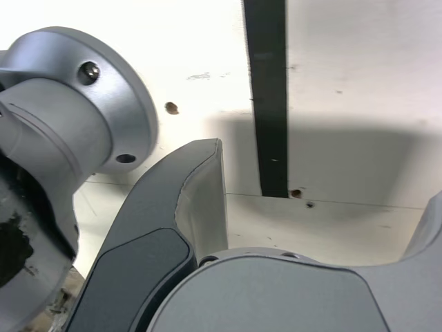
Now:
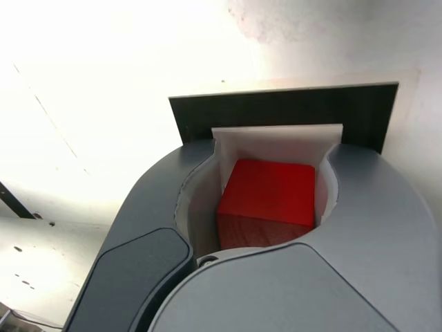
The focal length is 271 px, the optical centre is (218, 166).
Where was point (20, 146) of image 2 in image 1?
[392, 89]
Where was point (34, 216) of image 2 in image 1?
[288, 195]
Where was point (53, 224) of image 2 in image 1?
[311, 205]
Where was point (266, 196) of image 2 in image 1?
out of view
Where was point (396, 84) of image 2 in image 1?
out of view
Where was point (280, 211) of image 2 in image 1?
out of view
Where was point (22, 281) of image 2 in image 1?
hidden
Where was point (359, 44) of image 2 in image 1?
out of view
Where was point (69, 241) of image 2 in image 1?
[309, 229]
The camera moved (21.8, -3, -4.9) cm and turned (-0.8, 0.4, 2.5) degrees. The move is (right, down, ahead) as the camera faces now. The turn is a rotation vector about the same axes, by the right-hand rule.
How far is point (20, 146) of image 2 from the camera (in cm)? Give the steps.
Same point in image 1: (392, 89)
Lens distortion: small
Without the rotation = (392, 89) rotated by (0.8, -0.4, -2.5) degrees = (386, 78)
Shift in x = 386 - 20 = 366 px
Pixels from centre = 386 - 218 = 168 px
Depth = (focal length * move right - pixels from centre * move ahead) / shift = (271 * 21.8 - 168 * (-4.9)) / 366 = (5907.8 - (-823.2)) / 366 = 6731 / 366 = 18.4 cm
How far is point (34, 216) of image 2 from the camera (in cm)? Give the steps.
Same point in image 1: (288, 195)
Lens distortion: small
Without the rotation = (288, 195) rotated by (0.8, -0.4, -2.5) degrees = (287, 188)
Shift in x = 287 - 34 = 253 px
Pixels from centre = 287 - 218 = 69 px
Depth = (focal length * move right - pixels from centre * move ahead) / shift = (271 * 21.8 - 69 * (-4.9)) / 253 = (5907.8 - (-338.1)) / 253 = 6245.9 / 253 = 24.7 cm
